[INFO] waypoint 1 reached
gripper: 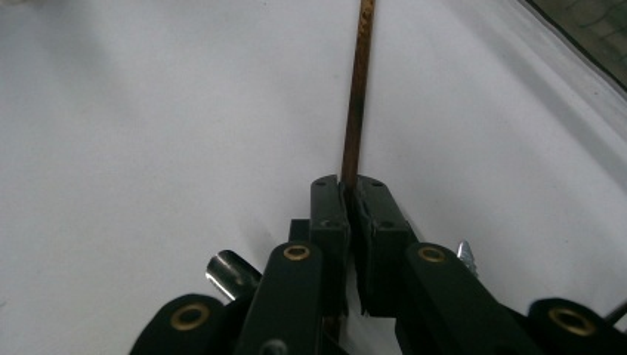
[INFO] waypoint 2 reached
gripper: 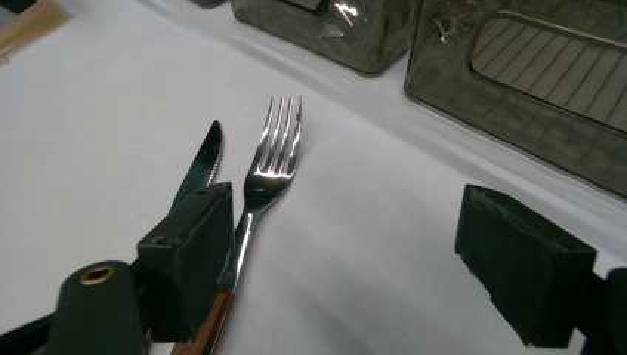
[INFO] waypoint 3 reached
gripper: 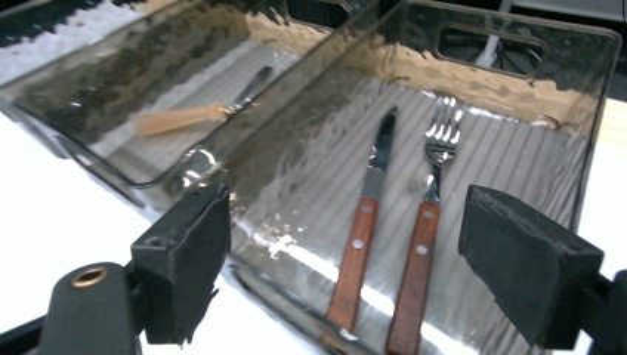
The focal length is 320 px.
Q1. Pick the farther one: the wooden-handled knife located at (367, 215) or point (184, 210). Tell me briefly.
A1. the wooden-handled knife located at (367, 215)

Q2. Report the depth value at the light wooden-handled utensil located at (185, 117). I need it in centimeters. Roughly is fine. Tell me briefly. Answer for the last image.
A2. Somewhere near 30 centimetres.

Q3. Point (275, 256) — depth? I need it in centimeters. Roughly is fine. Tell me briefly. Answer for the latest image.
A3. I'd say 21 centimetres.

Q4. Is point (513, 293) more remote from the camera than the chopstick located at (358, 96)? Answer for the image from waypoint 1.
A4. no

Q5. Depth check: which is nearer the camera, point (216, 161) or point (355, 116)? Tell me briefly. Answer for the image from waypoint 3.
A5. That's point (216, 161).

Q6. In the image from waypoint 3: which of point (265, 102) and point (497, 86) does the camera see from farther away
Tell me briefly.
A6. I think point (497, 86).

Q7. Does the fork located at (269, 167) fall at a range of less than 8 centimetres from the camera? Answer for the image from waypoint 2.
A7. no

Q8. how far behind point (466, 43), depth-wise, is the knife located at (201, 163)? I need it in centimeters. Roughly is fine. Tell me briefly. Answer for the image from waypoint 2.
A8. Around 2 centimetres deeper.

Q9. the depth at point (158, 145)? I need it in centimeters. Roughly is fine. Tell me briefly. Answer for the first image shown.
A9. Roughly 12 centimetres from the viewpoint.

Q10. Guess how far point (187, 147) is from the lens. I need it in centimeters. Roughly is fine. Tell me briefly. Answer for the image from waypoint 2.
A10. I'd say 19 centimetres.

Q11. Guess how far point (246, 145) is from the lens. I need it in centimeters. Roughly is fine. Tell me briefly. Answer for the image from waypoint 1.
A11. Roughly 12 centimetres from the viewpoint.

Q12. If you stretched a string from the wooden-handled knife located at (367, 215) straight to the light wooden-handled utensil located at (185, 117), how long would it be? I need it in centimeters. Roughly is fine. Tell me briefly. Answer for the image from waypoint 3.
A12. Somewhere around 19 centimetres.

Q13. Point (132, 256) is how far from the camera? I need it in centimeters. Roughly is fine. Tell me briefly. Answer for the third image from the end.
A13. I'd estimate 11 centimetres.

